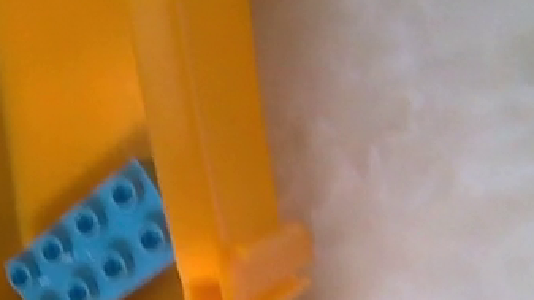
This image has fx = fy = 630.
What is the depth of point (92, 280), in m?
0.198
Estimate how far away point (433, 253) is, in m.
0.178
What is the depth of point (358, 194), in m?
0.184
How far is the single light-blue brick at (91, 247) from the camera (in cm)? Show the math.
Real size: about 3.2 cm
Edge pixels: (66, 213), (126, 295)
Apparent size = sqrt((126 - 66)^2 + (295 - 213)^2) = 102 px
Depth = focal length * real size / apparent size = 630 * 3.2 / 102 = 19.8 cm
